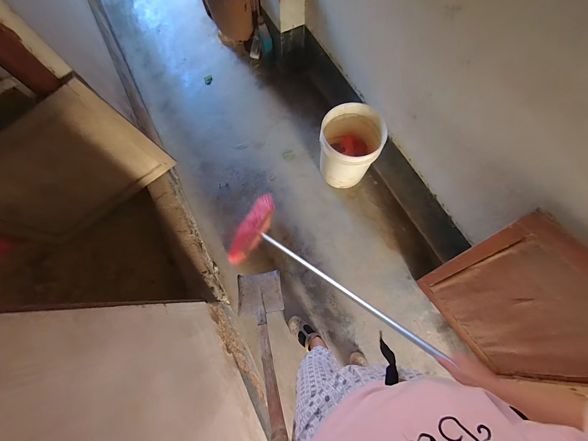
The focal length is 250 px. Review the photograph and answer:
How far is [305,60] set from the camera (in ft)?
5.31

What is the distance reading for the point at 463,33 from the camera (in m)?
0.74

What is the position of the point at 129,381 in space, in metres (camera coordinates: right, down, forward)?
(-0.289, 0.282, 0.432)

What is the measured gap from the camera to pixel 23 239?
1.23 meters

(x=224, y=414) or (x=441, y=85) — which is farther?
(x=441, y=85)

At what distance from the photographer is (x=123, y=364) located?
44.1 cm

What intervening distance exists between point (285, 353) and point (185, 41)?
231.4 centimetres

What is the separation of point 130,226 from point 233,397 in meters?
1.10

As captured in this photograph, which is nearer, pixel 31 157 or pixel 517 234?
pixel 517 234

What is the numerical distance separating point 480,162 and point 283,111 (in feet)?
4.13

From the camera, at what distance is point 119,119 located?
101.4cm

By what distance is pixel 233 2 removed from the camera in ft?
5.30

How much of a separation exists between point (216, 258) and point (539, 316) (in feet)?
4.54

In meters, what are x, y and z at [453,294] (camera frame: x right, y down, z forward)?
(0.718, 0.334, 1.112)

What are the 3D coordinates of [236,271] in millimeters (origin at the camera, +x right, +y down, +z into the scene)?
(-318, 284, 1374)

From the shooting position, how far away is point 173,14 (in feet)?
6.65

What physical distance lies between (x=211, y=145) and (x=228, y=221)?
56.7 cm

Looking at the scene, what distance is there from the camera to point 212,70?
187.3 cm

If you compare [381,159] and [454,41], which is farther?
[381,159]

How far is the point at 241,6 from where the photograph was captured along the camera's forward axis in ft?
5.29

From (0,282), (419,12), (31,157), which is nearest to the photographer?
(419,12)

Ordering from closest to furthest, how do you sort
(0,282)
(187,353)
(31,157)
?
(187,353) → (31,157) → (0,282)

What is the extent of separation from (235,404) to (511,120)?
3.889ft
